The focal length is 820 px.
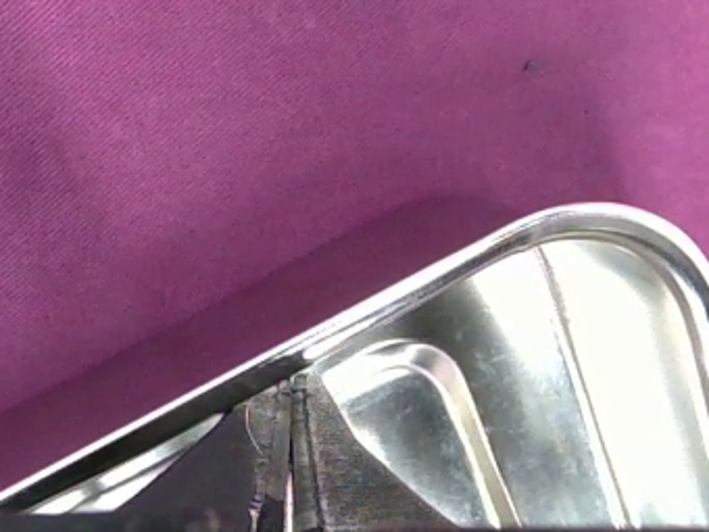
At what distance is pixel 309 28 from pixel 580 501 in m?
0.122

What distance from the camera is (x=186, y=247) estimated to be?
14.5 centimetres

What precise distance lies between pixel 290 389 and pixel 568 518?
0.309 feet

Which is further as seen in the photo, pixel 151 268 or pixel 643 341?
pixel 643 341

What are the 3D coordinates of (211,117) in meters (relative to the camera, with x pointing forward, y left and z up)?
(0.140, 0.025, 0.026)

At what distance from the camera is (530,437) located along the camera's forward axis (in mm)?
180

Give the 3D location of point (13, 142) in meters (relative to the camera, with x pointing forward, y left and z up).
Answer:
(0.131, 0.056, 0.020)

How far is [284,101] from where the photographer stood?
144 mm

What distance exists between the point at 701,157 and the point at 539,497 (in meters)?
0.082

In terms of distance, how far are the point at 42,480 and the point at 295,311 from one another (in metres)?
0.051

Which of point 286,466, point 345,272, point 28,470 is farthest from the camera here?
point 345,272

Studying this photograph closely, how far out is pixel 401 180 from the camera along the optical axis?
156mm

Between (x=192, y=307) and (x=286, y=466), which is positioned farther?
(x=192, y=307)

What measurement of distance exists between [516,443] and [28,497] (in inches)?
4.03

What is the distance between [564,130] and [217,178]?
2.73 inches

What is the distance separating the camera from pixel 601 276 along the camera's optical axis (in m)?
0.166

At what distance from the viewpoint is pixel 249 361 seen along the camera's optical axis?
13.1 centimetres

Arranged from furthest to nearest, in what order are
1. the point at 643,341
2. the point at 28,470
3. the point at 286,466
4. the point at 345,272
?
the point at 643,341, the point at 345,272, the point at 28,470, the point at 286,466

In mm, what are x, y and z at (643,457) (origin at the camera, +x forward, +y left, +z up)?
(185, -64, -43)

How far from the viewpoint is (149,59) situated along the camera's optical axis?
13.5cm

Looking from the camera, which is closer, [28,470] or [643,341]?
[28,470]

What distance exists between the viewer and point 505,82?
0.515ft

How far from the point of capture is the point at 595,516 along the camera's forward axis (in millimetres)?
192
